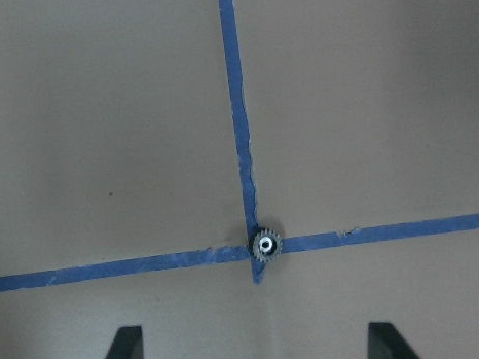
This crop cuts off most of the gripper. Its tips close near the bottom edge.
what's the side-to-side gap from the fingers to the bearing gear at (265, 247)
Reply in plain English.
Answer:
To be in line with the bearing gear at (265, 247), the fingertips should slide 2.0 centimeters right.
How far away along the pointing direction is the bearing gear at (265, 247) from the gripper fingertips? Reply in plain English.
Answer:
To be level with the bearing gear at (265, 247), the gripper must still advance 15.9 centimeters.
